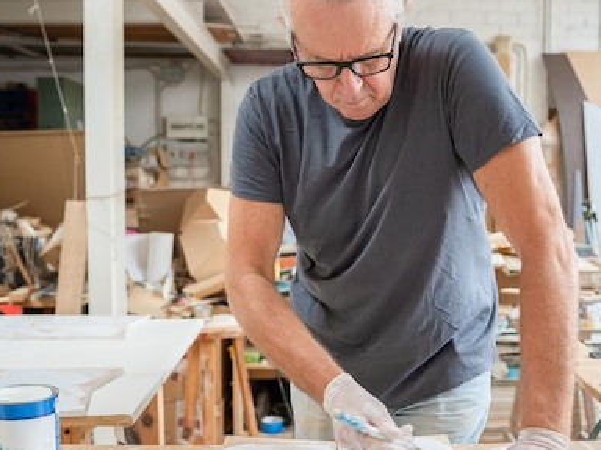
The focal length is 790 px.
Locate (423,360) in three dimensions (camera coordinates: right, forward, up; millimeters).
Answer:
(247, 1560, -273)

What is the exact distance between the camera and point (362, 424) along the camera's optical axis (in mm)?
1255

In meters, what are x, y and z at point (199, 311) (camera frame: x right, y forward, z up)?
(-0.52, 4.15, -0.46)

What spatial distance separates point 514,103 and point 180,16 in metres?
3.26

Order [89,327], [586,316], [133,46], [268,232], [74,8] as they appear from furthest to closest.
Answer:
[133,46]
[74,8]
[586,316]
[89,327]
[268,232]

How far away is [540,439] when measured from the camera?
124 centimetres

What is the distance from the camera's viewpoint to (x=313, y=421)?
167cm

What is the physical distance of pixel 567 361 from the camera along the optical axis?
1.30m

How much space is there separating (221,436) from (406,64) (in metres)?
2.78

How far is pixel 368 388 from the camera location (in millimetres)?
1629

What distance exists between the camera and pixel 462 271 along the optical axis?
5.13ft

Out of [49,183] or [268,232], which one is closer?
[268,232]

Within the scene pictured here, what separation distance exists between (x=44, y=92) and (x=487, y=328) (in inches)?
218

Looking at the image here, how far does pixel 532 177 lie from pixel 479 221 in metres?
0.27

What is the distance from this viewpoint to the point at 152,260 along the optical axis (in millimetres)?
4388

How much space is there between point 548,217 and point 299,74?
62cm

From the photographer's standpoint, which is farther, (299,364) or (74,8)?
(74,8)

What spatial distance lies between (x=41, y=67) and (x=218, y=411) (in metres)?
3.96

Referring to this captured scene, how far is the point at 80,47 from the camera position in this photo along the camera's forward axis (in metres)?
6.38

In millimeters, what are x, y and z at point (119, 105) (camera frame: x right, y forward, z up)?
(-754, 3399, 500)

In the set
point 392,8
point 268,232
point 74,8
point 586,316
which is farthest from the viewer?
point 74,8

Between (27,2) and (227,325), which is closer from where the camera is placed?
(227,325)

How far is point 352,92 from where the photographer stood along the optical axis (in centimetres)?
145
